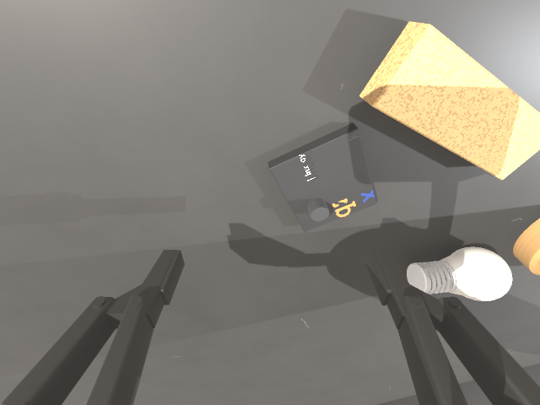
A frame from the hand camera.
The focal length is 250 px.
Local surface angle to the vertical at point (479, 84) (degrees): 90°
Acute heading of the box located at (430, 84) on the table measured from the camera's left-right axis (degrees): 27°
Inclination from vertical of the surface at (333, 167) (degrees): 90°
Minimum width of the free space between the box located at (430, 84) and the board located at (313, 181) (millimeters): 13 millimetres
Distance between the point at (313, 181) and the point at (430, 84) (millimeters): 73 millimetres
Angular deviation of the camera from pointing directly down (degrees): 40°
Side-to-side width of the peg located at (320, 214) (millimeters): 12 millimetres
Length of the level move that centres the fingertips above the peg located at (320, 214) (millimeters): 33 millimetres
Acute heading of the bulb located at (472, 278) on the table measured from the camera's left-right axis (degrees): 0°
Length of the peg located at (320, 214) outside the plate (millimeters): 9 millimetres
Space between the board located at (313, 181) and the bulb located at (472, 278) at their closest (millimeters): 78 millimetres
